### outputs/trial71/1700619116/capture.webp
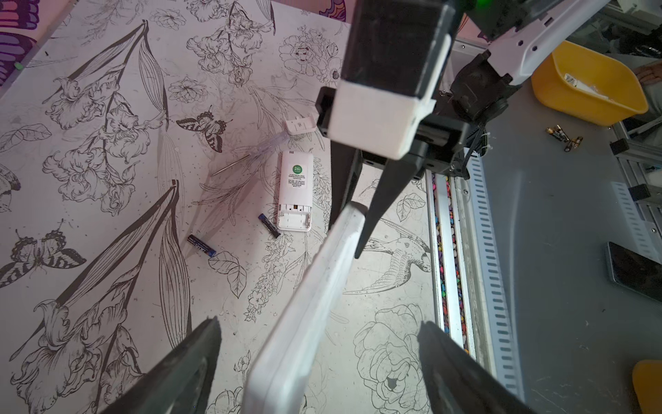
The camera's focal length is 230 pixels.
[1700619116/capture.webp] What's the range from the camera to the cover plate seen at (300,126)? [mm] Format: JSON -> {"answer_mm": 432}
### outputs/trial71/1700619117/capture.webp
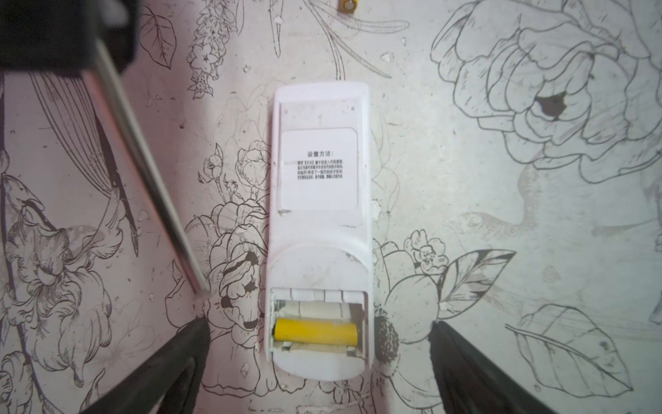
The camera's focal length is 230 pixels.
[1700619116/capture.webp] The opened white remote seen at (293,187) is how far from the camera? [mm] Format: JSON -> {"answer_mm": 371}
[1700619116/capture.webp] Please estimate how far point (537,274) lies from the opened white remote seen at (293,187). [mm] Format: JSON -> {"answer_mm": 454}
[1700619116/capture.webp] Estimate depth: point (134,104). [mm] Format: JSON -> {"answer_mm": 390}
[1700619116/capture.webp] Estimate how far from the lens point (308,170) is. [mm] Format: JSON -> {"answer_mm": 387}
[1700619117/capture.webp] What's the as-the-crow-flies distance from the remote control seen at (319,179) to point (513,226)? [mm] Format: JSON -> {"answer_mm": 108}
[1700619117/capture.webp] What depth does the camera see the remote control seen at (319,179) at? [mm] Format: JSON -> {"answer_mm": 127}
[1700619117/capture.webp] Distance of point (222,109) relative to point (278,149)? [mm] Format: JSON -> {"answer_mm": 54}
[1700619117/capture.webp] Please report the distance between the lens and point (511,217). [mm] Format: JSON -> {"answer_mm": 126}
